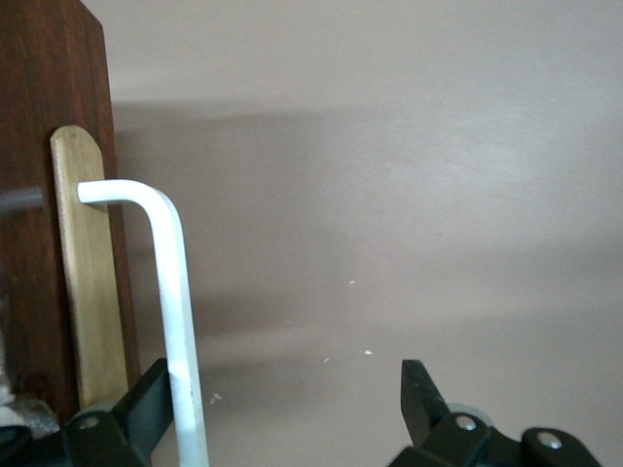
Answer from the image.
**Estimate the distance from the camera to the white U-shaped handle at (176, 292). Answer in centimetres. Use a full sentence.**
The white U-shaped handle at (176, 292) sits 13.2 centimetres from the camera.

**The spot at pixel (3, 177) — depth (centimetres)? Use a full sentence.**
The spot at pixel (3, 177) lies at roughly 11.6 centimetres from the camera.

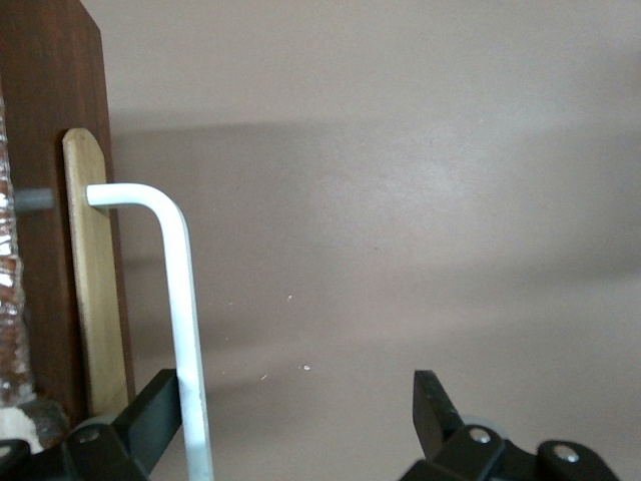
**Estimate the distance from the camera to the spot at pixel (538, 430). Answer in centimetres. Use a full sentence.**
The spot at pixel (538, 430) sits 31.8 centimetres from the camera.

**The spot at pixel (233, 333) — depth (centimetres)? Use a full sentence.**
The spot at pixel (233, 333) lies at roughly 28.9 centimetres from the camera.

